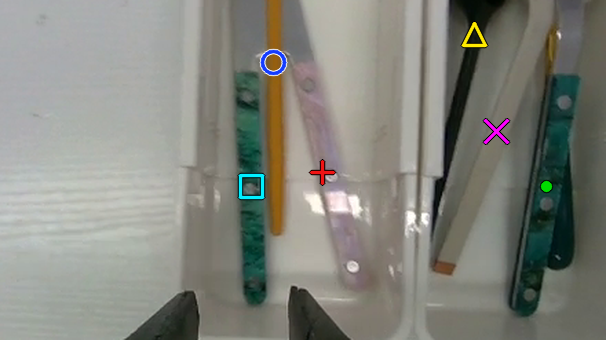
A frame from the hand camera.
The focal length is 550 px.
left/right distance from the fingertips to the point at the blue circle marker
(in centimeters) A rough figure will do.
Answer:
right by 1
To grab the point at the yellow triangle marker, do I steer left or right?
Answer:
right
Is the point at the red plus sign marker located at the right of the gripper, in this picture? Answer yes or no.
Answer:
yes
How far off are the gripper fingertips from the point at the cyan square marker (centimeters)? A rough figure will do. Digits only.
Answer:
13
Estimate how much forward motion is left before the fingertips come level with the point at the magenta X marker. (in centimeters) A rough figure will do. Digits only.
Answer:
11
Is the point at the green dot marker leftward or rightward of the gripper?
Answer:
right
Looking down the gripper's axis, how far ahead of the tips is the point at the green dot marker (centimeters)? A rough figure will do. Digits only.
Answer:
9
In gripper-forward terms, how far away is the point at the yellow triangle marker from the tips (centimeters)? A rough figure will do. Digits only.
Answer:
15
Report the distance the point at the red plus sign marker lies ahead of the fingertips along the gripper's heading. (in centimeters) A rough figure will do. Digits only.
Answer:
11
